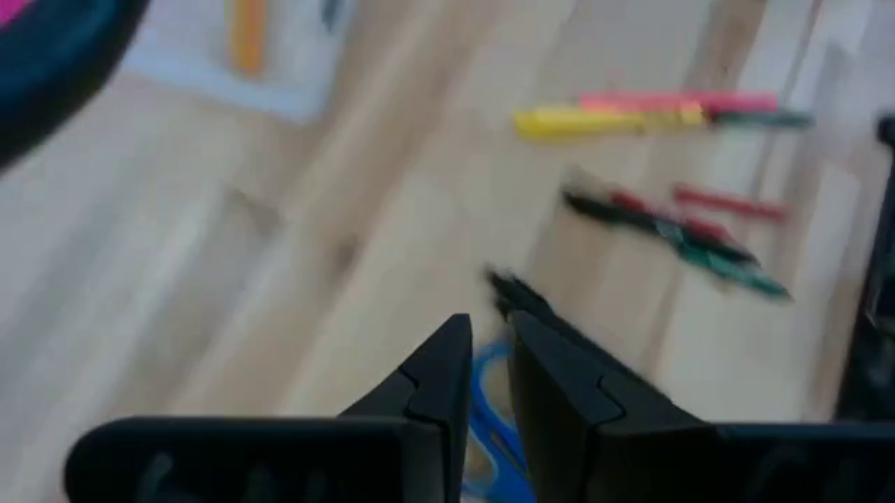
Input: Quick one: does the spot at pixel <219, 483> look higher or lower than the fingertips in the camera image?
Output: lower
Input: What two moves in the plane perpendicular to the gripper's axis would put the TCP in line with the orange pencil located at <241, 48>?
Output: 128 mm left and 79 mm up
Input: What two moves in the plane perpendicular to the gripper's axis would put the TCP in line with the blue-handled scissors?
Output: 20 mm right and 134 mm down
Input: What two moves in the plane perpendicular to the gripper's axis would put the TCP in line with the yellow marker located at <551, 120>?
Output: 52 mm right and 39 mm up
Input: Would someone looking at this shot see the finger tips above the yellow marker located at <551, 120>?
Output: no
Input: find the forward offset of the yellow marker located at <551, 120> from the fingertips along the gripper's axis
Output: approx. 197 mm
